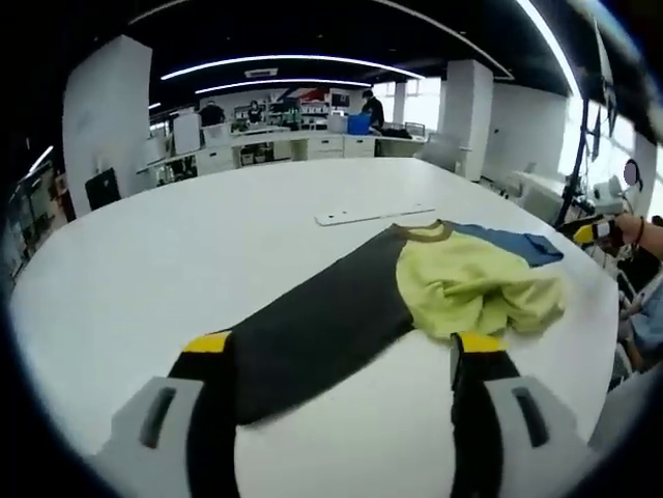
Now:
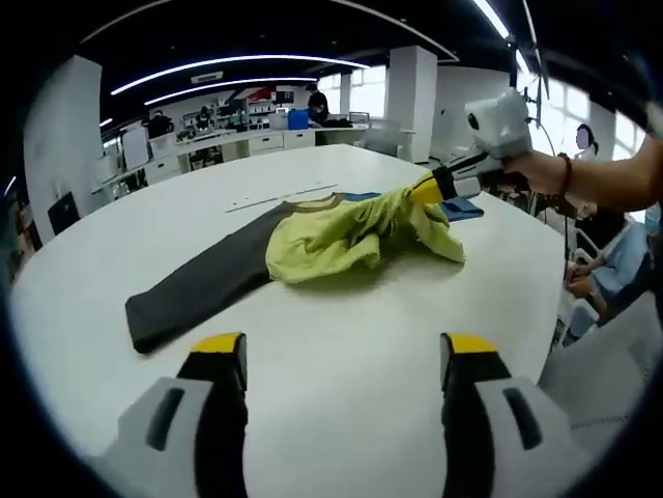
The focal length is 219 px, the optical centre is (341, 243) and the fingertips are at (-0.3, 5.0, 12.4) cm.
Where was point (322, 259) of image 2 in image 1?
[468, 309]
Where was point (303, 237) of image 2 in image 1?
[441, 278]
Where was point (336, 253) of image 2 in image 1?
[481, 304]
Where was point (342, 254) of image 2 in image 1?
[484, 305]
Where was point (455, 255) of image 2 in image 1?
[558, 307]
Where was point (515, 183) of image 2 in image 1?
[613, 237]
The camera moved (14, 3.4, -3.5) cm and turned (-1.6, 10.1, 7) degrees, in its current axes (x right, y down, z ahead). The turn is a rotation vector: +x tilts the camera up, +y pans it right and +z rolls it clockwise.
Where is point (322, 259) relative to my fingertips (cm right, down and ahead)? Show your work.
Match in image 1: (468, 309)
Lens distortion: too large to triangulate
Estimated depth ~ 27.6 cm
Right of the camera = (x - centre x) * depth / focal length = (322 - 341) * 27.6 / 219 = -2.4 cm
Down from the camera = (y - centre y) * depth / focal length = (259 - 243) * 27.6 / 219 = 2.0 cm
From the fingertips = (right, down, depth) - fingertips = (-2.4, 2.0, 27.6) - (-0.3, 5.0, 12.4) = (-2.1, -3.0, 15.2) cm
If I closed now, would that point be between the fingertips? no
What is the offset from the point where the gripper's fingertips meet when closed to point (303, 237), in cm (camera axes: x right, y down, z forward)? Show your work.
Match in image 1: (441, 278)
Lens distortion: small
Without the rotation = (441, 278) rotated by (1.6, -10.1, -7) degrees = (400, 260)
Parallax in x = 400 - 303 = 97 px
Pixels from centre = 400 - 341 = 59 px
Depth = (focal length * move right - pixels from centre * move ahead) / parallax = (219 * 14 - 59 * (-3.5)) / 97 = (3066 - (-206.5)) / 97 = 3272.5 / 97 = 33.7 cm
Right of the camera ~ -6.0 cm
Down from the camera ~ -1.1 cm
From the fingertips = (right, down, depth) - fingertips = (-6.0, -1.1, 33.7) - (-0.3, 5.0, 12.4) = (-5.7, -6.1, 21.3) cm
If I closed now, would that point be between the fingertips? no
